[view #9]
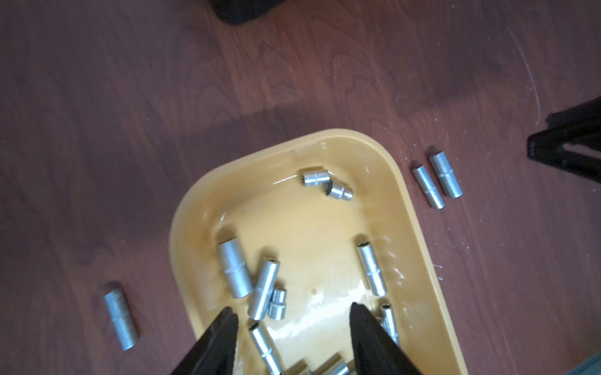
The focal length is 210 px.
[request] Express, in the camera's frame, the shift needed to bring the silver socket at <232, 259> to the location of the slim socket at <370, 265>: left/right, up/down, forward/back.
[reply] Right: 12.7 cm, down: 1.3 cm, forward: 2.6 cm.
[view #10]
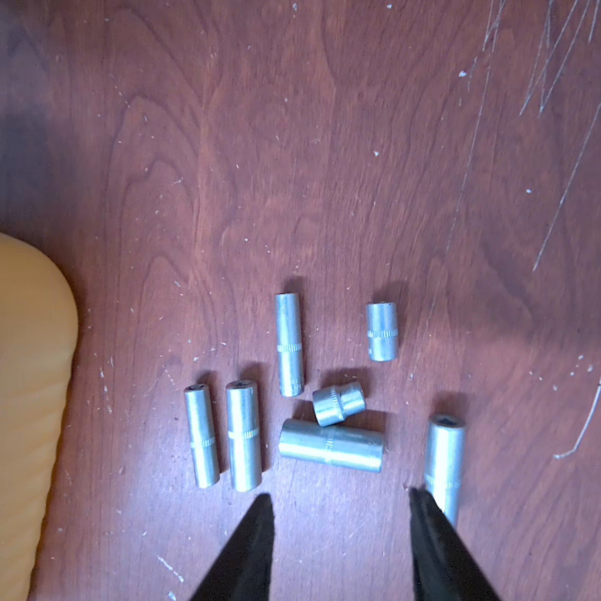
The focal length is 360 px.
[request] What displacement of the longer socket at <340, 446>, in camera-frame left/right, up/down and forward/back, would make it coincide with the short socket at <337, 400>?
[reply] Left: 0.1 cm, up: 1.9 cm, back: 0.0 cm.
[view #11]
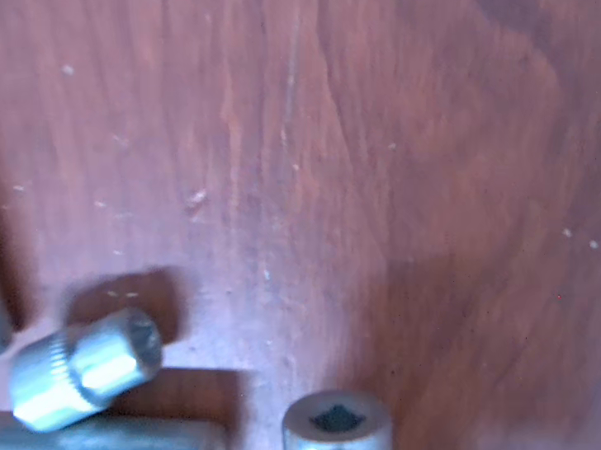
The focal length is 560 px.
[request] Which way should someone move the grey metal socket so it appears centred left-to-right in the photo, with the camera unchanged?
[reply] Right.
